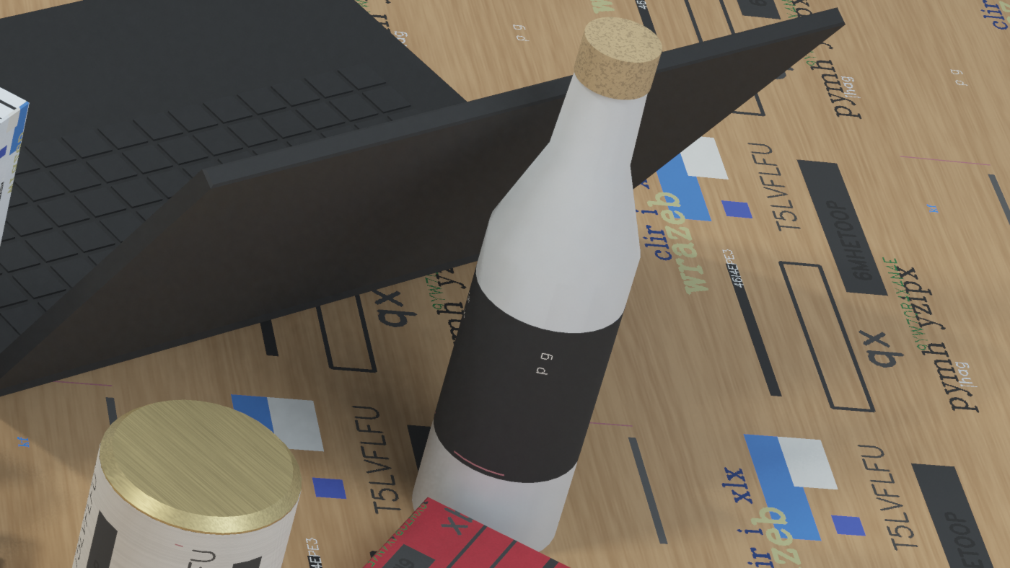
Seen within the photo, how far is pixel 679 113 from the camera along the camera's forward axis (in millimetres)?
1821

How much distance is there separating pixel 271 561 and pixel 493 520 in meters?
0.17

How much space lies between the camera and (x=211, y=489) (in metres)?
1.57

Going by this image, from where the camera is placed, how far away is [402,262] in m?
1.86

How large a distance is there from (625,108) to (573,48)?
16.98 inches

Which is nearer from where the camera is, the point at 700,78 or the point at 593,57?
the point at 593,57

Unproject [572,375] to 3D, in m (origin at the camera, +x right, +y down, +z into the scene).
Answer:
(0.026, 0.035, 1.705)

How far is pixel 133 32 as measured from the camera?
1.98m

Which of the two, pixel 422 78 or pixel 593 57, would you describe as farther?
pixel 422 78

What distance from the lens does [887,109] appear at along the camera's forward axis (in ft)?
6.89

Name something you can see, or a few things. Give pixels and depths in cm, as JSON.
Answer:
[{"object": "laptop", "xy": [283, 209], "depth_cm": 167.9}]

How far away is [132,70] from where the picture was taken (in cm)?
195.5

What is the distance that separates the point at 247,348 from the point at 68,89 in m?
0.17

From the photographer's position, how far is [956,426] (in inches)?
74.88

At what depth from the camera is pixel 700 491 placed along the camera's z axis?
182.2cm

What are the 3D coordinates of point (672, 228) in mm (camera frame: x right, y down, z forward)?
(75, -25, 1974)

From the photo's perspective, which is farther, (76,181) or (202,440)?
(76,181)

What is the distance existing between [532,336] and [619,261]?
4.5cm
